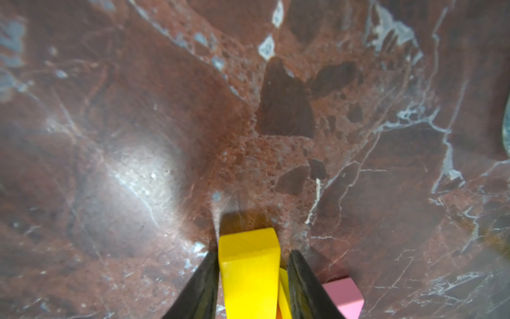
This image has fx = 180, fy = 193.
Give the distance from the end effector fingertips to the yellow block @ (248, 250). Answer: 1.7 cm
